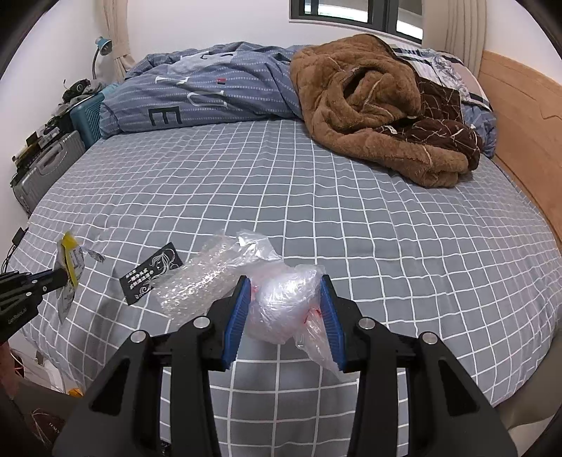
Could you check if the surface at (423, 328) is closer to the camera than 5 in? No
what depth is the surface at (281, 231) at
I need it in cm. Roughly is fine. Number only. 35
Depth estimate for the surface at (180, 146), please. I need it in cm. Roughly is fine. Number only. 60
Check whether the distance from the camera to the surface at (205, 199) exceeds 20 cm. Yes
